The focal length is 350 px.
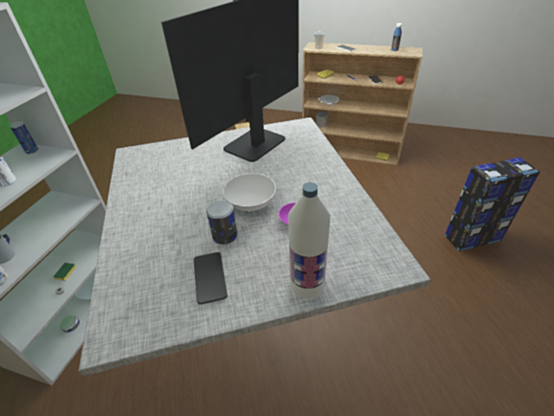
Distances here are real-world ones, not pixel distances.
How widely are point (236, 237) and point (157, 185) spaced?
40.8 cm

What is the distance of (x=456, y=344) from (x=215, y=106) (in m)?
1.563

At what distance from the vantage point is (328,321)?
180.9 cm

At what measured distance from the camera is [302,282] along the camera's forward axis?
81.0 centimetres

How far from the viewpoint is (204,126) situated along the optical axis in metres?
1.139

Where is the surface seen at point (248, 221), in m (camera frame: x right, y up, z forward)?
(-0.086, -0.041, 1.064)

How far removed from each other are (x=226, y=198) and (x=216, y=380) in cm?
97.9

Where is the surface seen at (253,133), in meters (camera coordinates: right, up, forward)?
(-0.091, 0.287, 1.329)

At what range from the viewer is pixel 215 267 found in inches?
36.35

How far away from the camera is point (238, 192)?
1.154 m

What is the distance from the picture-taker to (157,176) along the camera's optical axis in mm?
1262

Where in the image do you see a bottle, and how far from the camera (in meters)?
(308, 243), 0.719 meters

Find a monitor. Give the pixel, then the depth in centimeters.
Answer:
(234, 69), 114.8 centimeters

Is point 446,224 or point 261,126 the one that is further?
point 446,224

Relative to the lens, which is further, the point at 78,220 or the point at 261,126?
the point at 78,220

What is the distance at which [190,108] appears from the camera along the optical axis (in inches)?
41.80

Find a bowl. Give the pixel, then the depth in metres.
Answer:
(249, 191), 1.164 metres

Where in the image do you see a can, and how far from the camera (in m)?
(222, 222), 0.932 m

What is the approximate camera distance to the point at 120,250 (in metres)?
0.993

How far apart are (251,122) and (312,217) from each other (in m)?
0.720

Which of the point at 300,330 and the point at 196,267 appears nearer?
the point at 196,267
